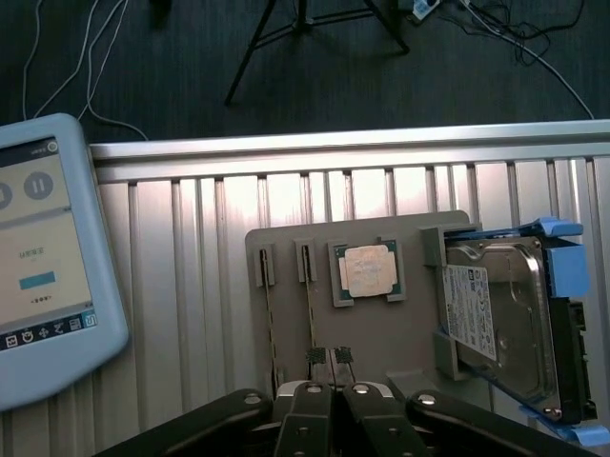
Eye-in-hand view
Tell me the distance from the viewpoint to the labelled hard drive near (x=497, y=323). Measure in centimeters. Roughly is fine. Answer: 24 centimeters.
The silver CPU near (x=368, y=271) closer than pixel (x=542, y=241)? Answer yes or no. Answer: No.
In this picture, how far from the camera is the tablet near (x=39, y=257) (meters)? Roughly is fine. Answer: 0.31 meters.
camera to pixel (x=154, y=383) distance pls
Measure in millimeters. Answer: 335 millimeters.
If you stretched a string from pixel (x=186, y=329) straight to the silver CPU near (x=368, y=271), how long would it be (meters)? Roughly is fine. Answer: 0.17 meters.
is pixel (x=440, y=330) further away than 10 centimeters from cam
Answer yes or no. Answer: Yes.
